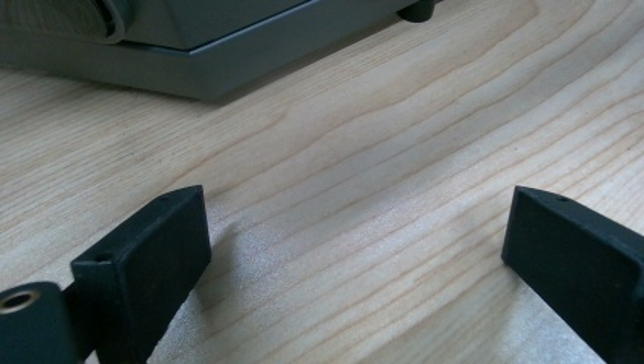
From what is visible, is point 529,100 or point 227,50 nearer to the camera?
point 227,50

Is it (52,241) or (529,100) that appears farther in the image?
(529,100)

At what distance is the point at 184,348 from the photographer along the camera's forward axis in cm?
7.6

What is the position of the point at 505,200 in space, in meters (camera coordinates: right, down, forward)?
(0.052, 0.005, 0.093)

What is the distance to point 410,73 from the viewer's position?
0.380 ft

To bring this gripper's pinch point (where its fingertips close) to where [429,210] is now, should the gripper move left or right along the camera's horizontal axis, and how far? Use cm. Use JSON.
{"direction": "right", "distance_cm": 2.0}

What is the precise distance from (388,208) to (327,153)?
0.025 metres

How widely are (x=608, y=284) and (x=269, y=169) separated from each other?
0.261 ft

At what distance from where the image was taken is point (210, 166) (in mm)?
98

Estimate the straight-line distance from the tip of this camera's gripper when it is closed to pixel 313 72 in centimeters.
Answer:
4.8

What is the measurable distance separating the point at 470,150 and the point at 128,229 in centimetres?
9.3

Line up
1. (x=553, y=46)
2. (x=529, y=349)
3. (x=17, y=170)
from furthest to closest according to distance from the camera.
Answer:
(x=553, y=46) → (x=17, y=170) → (x=529, y=349)

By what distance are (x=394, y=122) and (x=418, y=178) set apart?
0.069 feet

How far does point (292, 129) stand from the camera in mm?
104

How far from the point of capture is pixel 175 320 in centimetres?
7.9

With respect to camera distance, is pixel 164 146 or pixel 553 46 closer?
pixel 164 146

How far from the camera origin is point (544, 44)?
0.123 meters

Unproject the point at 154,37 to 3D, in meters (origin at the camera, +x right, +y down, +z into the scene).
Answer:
(-0.042, -0.036, 0.081)

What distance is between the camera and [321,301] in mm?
81

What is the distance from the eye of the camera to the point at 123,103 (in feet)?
0.358

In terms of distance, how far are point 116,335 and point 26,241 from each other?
5.7 centimetres

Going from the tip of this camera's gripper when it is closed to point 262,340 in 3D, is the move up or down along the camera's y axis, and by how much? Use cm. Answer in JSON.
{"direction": "down", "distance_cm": 2.9}

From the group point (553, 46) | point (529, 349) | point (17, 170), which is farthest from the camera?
point (553, 46)

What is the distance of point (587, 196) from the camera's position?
94 mm

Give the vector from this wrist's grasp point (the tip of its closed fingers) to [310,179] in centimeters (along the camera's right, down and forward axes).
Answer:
(-1.3, -0.8, -1.7)

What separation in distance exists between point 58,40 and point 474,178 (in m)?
0.123

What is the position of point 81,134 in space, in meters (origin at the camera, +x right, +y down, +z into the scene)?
(-0.076, -0.015, 0.104)
